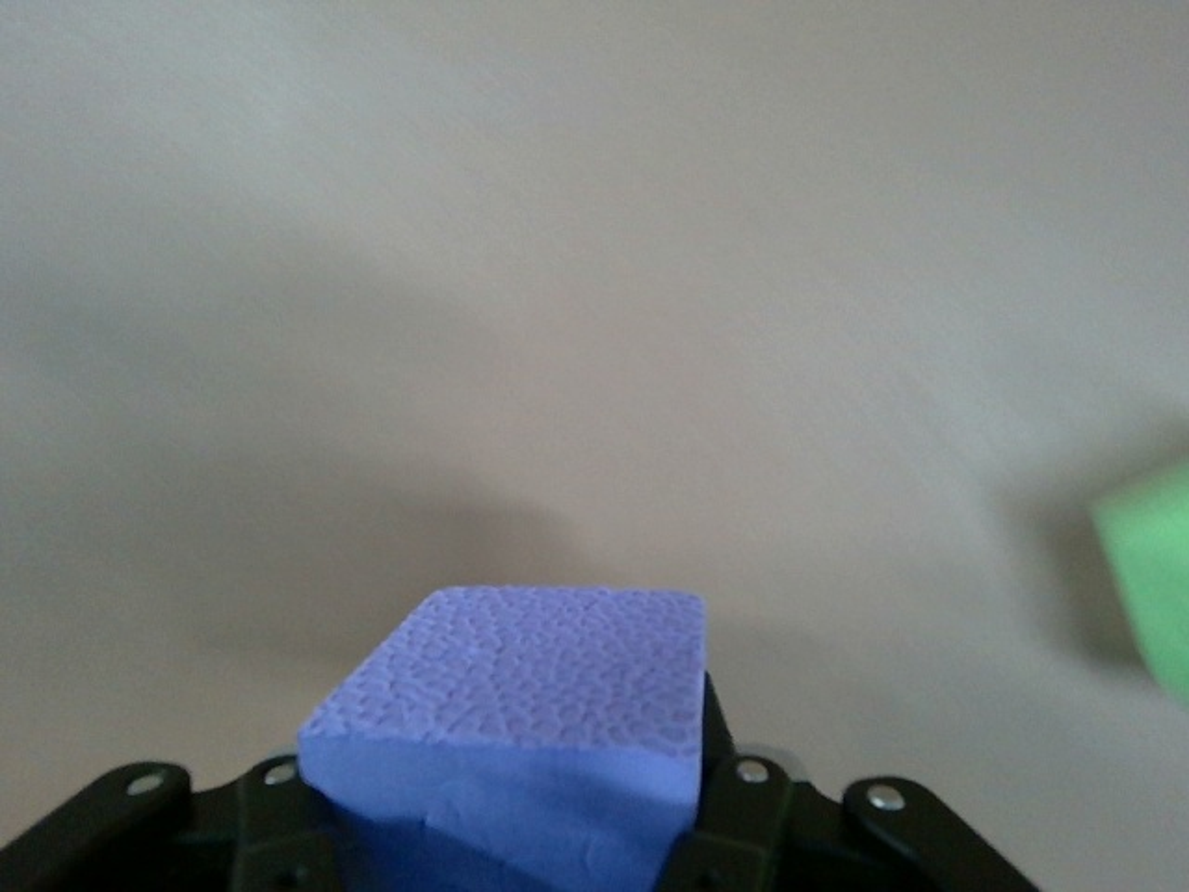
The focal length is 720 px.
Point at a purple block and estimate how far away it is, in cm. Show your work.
Position in the image: (509, 747)
Edges: (300, 739), (701, 739)
Apparent span = 701 - 300 = 401 px
True span: about 5.8 cm
Depth = focal length * true span / apparent span = 720 * 5.8 / 401 = 10.4 cm
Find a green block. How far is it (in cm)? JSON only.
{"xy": [1141, 521], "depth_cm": 20.6}
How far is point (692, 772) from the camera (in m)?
0.100
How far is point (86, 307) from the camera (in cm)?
21.8
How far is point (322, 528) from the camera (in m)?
0.227
